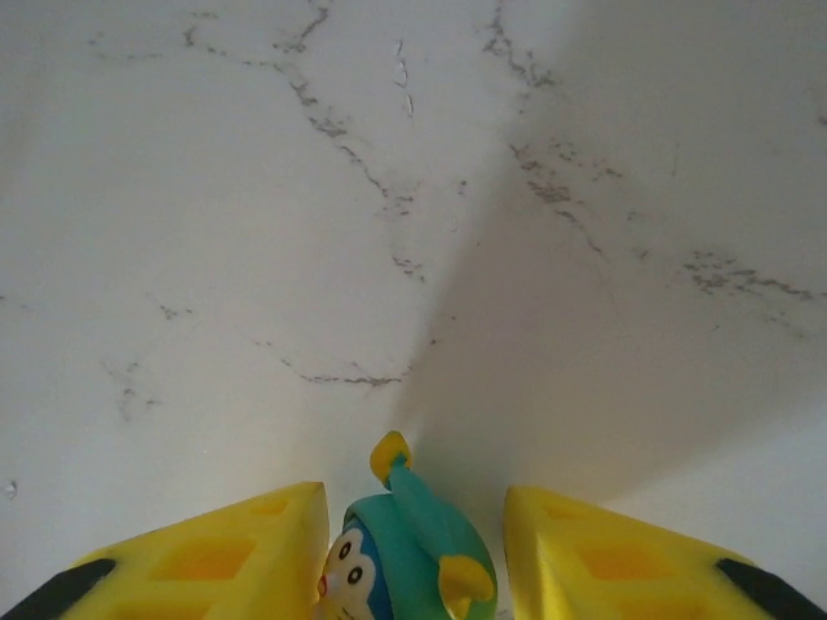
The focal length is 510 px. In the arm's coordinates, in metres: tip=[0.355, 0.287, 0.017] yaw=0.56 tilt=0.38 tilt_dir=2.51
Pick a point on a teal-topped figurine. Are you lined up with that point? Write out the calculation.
Teal-topped figurine: pixel (408, 558)
Where the gripper would land: (416, 510)
Gap right in the picture: about 0.002 m
Gap up in the picture: about 0.001 m
Picture right, in the arm's axes = (cos(yaw), sin(yaw)) = (cos(0.56), sin(0.56)) = (0.847, 0.531)
Picture up, in the arm's axes = (-sin(yaw), cos(yaw)) = (-0.531, 0.847)
Move = gap right * picture right + gap up * picture up = 0.002 * (0.847, 0.531) + 0.001 * (-0.531, 0.847) = (0.001, 0.002) m
Goal = tip + move = (0.355, 0.287) + (0.001, 0.002) = (0.356, 0.289) m
Length of the move = sqrt(0.001^2 + 0.002^2) = 0.002 m
Lined up (within 0.02 m)? 0.002 < 0.02, so yes
